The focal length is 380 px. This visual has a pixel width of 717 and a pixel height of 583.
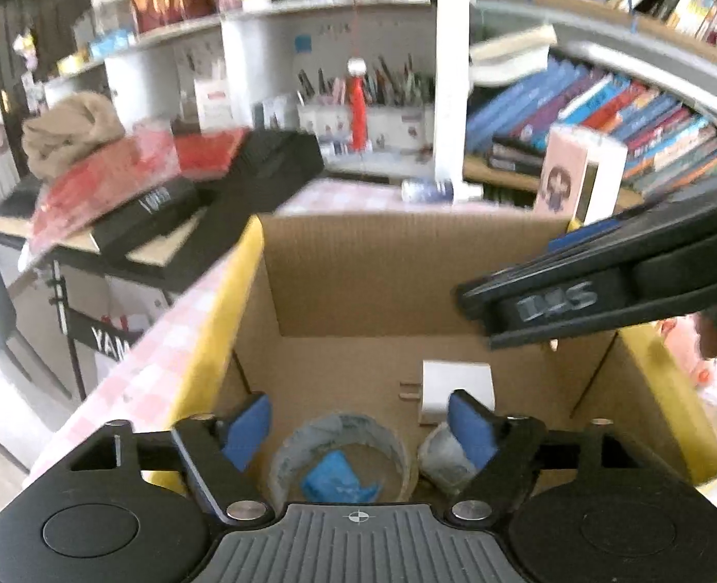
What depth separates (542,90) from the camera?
48.3 cm

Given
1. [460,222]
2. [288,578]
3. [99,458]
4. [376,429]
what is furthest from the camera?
[460,222]

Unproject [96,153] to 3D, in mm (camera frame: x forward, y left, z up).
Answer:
(677, 588, 315)

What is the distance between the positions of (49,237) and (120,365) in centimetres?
39.5

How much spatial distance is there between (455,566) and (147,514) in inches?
2.07

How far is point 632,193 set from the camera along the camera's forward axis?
505mm

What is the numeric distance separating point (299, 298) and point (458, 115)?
362 mm

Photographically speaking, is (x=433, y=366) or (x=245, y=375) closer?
(x=245, y=375)

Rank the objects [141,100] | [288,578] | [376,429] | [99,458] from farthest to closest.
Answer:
[141,100] → [376,429] → [99,458] → [288,578]

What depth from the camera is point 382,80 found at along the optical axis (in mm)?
673

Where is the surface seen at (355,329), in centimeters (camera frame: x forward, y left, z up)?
(32.3, 0.2, -3.2)

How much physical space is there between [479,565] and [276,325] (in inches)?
11.05

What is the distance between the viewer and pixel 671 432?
0.133 m

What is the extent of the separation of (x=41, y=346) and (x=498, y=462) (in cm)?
196.8

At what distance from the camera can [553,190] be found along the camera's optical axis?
1.063 ft

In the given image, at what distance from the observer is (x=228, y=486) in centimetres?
6.5

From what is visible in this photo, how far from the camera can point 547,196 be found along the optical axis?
0.334 metres

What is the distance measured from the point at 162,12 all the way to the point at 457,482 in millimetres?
875

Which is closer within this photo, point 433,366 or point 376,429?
point 376,429

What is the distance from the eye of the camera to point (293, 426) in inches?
10.35

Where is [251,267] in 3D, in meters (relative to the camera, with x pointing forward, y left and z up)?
(0.241, 0.069, 0.015)

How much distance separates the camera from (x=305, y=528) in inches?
2.15

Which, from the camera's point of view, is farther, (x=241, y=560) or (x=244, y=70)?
(x=244, y=70)
